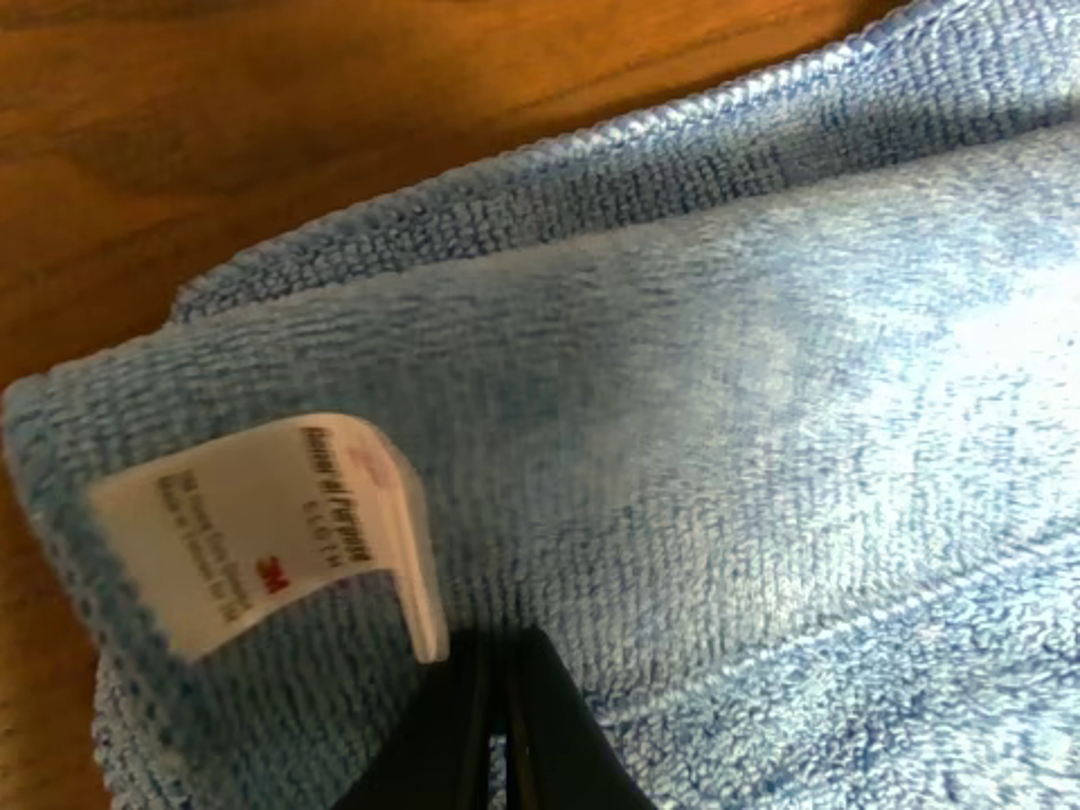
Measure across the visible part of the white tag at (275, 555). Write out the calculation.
True size ≈ 3.2 cm
Edge pixels: (136, 581), (426, 528)
Apparent size = √((426 − 136)² + (581 − 528)²) = 295 px
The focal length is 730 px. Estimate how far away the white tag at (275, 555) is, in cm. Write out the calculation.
Depth = focal length × true size ÷ apparent size = 730 × 3.2 ÷ 295 = 7.9 cm
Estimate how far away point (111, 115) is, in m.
0.09
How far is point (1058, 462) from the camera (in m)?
0.10
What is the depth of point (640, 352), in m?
0.09
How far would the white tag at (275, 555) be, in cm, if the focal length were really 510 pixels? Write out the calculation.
Depth = focal length × true size ÷ apparent size = 510 × 3.2 ÷ 295 = 5.5 cm
